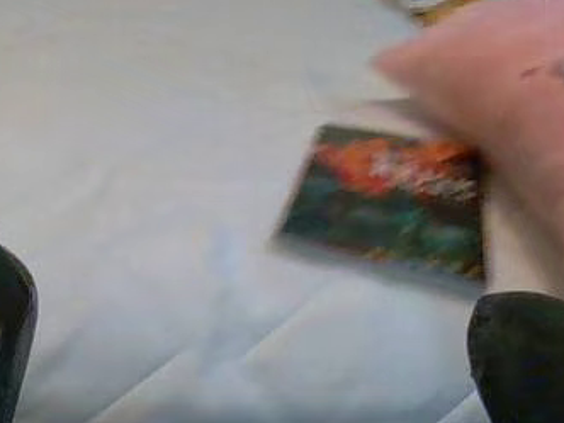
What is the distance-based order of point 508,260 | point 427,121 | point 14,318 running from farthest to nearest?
point 427,121 > point 508,260 > point 14,318

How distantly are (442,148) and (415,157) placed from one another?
0.107ft

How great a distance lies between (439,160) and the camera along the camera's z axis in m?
0.592

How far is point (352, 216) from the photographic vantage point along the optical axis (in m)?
0.501

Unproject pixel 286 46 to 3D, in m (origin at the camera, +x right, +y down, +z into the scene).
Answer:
(0.003, -0.205, 0.883)

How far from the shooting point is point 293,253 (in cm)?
46.7

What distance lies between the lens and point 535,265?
48.8 centimetres

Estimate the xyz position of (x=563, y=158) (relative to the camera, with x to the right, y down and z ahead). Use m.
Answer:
(0.172, -0.032, 0.452)

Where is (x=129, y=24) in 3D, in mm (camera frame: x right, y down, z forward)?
(-202, -246, 910)

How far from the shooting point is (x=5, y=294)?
3.30 inches

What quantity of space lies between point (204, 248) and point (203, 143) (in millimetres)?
167

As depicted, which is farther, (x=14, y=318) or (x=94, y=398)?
(x=94, y=398)

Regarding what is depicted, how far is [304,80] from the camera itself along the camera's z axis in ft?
2.560

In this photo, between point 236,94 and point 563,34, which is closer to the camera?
point 563,34

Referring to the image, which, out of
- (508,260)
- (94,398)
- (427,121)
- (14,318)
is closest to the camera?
(14,318)

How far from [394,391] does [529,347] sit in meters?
0.331

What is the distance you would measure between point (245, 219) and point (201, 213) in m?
0.032

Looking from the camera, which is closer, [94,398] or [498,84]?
[94,398]

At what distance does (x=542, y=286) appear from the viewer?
18.51 inches

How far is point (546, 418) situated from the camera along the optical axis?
0.289ft

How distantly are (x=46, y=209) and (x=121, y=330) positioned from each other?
0.128m

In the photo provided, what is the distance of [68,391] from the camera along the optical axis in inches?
15.03

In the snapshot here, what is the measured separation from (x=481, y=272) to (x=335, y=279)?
3.72 inches
